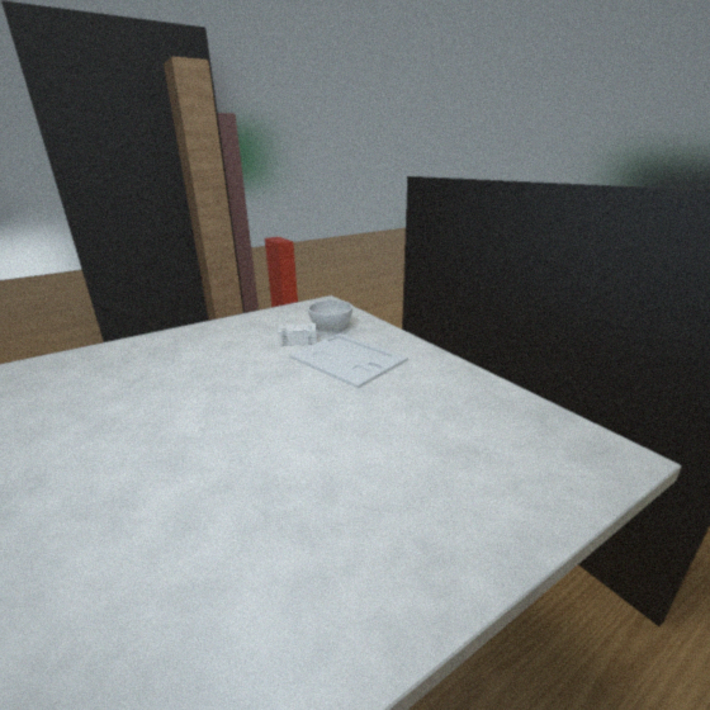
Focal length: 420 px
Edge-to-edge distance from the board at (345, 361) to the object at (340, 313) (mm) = 21
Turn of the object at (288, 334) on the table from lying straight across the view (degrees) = 7
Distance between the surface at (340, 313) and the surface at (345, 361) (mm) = 176
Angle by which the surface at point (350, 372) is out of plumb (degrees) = 89
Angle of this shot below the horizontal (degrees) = 26
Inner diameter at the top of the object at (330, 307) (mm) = 106
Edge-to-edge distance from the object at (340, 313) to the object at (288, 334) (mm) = 17
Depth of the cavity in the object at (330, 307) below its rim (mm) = 52
